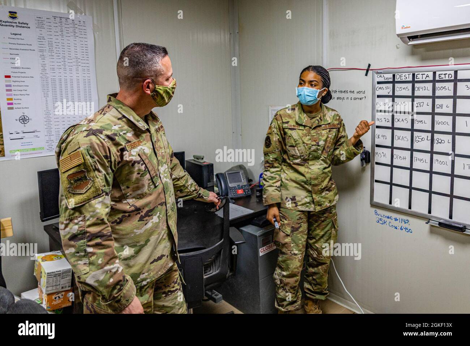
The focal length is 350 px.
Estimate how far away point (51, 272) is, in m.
1.88
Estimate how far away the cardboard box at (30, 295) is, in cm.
203.7
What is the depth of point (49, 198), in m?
2.06
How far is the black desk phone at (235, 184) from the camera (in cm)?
279.5
